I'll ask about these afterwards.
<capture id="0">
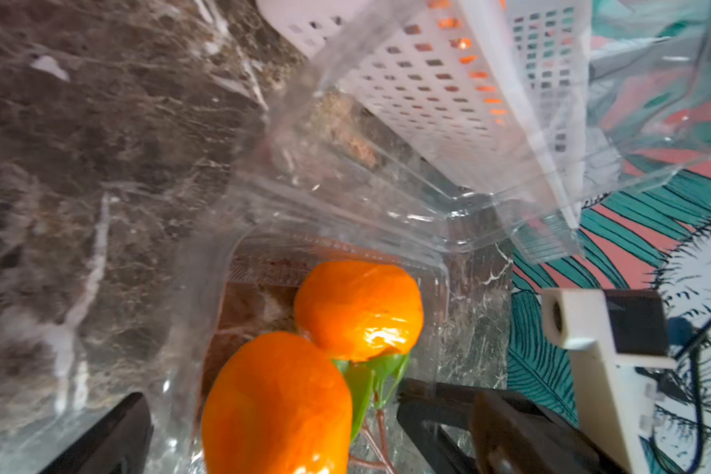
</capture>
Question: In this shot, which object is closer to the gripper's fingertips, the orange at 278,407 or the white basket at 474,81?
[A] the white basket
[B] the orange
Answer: [B]

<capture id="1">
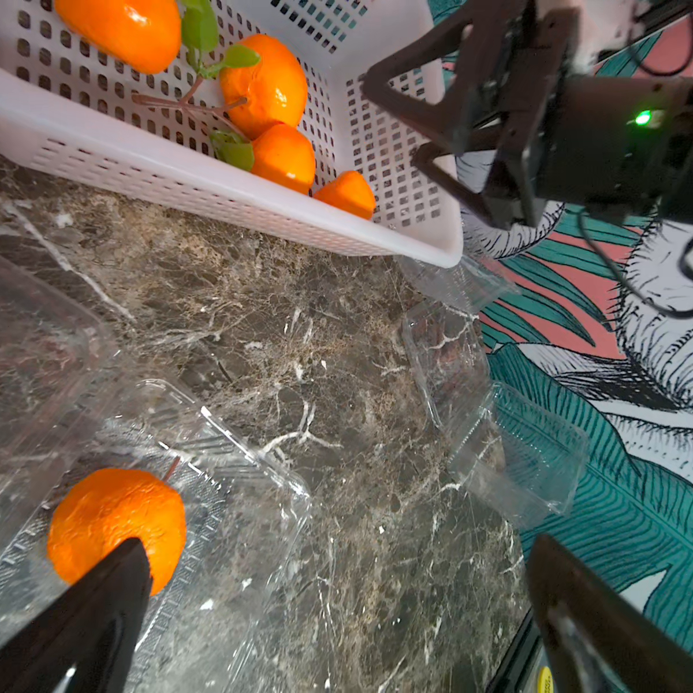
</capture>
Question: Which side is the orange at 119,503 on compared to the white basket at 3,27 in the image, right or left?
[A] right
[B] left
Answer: [A]

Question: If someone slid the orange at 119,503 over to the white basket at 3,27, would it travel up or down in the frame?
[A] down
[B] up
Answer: [B]

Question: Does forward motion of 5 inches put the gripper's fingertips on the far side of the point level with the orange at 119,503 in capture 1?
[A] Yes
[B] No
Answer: [A]

